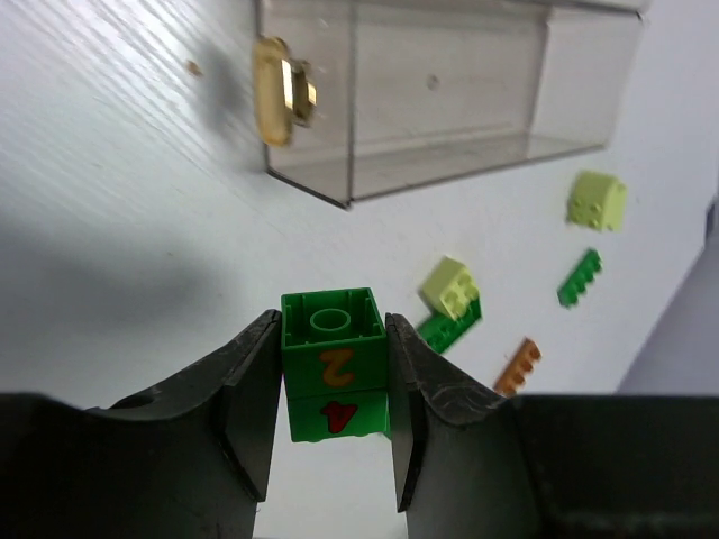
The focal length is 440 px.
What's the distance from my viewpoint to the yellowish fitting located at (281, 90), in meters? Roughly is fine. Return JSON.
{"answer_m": 0.16}
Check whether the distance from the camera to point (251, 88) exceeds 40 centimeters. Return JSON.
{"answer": false}
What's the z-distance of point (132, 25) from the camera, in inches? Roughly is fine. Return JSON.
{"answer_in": 6}
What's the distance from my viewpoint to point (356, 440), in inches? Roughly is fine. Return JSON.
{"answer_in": 13}
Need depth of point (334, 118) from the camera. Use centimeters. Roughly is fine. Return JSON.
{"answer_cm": 23}
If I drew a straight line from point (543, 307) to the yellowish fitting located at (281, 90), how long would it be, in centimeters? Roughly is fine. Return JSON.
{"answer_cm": 39}
